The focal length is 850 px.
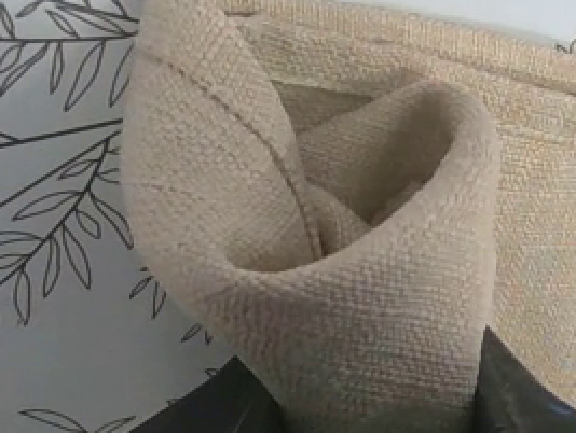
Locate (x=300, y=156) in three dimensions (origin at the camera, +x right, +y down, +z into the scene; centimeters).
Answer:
(0.2, -0.9, 13.2)

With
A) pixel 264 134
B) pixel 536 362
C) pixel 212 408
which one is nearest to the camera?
pixel 212 408

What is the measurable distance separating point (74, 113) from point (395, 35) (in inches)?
1.97

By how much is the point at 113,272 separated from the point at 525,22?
0.081 meters

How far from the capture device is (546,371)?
184mm

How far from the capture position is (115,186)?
12.7cm

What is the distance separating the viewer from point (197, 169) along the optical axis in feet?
0.375

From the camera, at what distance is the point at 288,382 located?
10.8cm

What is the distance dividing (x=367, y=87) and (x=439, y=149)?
0.050 feet

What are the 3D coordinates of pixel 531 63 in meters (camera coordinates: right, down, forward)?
(0.044, -0.027, 0.148)

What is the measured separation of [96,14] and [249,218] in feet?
0.110

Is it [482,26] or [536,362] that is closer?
[482,26]

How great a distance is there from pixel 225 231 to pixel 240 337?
0.049 feet

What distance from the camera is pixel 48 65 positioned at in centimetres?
11.6

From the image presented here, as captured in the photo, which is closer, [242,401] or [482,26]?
[242,401]

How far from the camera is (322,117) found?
0.134 metres

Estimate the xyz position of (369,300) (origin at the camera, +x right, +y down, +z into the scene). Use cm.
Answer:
(1.0, 1.0, 10.4)

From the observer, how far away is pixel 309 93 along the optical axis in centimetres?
13.1

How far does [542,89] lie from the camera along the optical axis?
0.493 ft

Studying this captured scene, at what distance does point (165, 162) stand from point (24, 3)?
0.087 ft

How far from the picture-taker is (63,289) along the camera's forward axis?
13.0 cm

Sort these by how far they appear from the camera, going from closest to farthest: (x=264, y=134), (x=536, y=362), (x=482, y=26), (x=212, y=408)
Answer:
(x=212, y=408), (x=264, y=134), (x=482, y=26), (x=536, y=362)

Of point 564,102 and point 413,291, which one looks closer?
point 413,291
